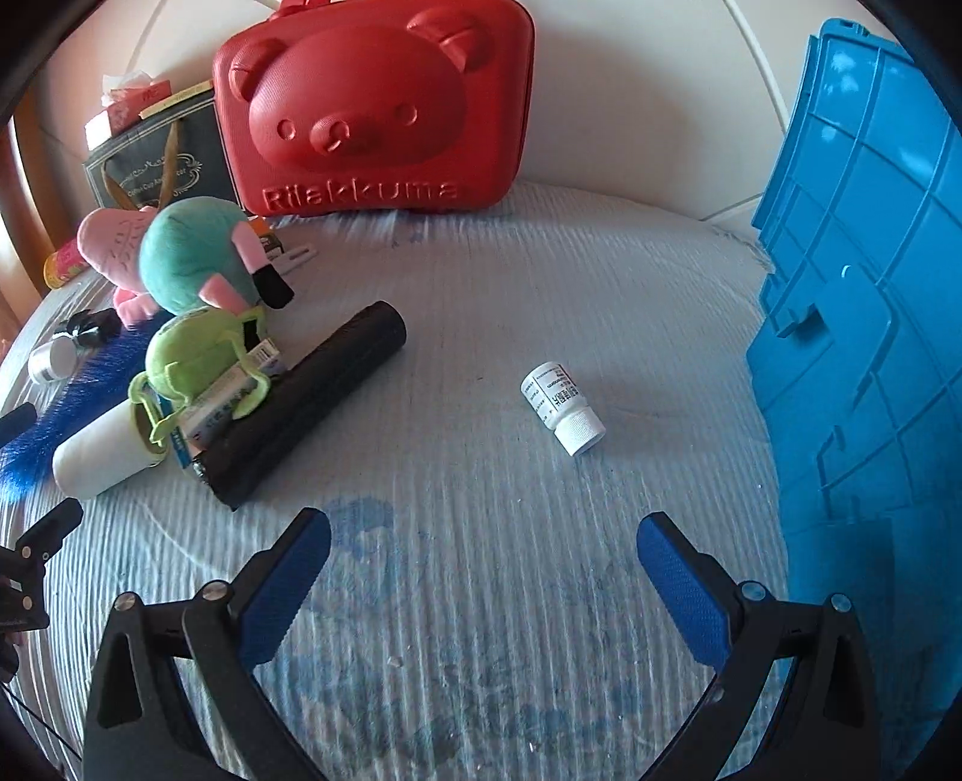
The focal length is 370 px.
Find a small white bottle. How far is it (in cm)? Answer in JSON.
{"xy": [562, 407], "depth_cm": 19.6}
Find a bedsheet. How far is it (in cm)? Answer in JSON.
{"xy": [481, 661], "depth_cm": 14.5}
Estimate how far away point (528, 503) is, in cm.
19.1
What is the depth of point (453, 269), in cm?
29.0
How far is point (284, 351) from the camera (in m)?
0.235
